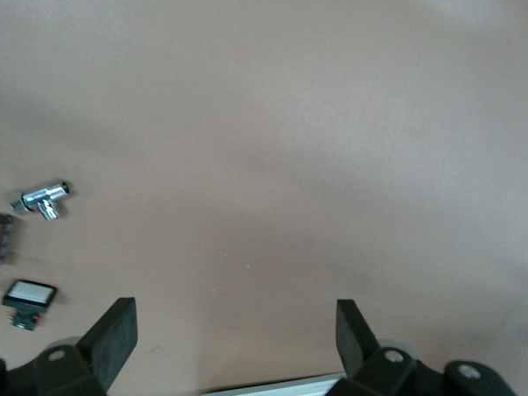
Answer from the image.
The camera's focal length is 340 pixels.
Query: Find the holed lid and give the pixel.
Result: holed lid not found
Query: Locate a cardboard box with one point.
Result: not in frame
Query: Find the metal fitting. Give the pixel, then the depth in cm.
Result: (43, 199), 38.0 centimeters
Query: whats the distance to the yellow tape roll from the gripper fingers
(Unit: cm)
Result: not found
